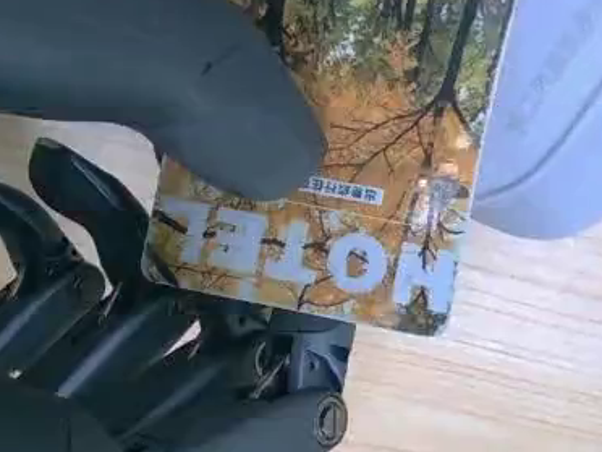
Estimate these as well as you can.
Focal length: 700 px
Can you tell how far the glossy autumn-picture hotel card @ (343, 117) is from the camera? I need it in meters. Roughly is fine. Just the number. 0.12
Work out how far the point at (502, 451) is from the camera's viewpoint. I need it in meters. Roughly is fine. Just the number. 0.20
Need depth of the point at (518, 279) from the camera. I need it in meters. Roughly is fine. Just the number. 0.17
If I'm looking through this camera, how far away is the point at (429, 376)? I need it in meters. Roughly is fine. Just the number. 0.20
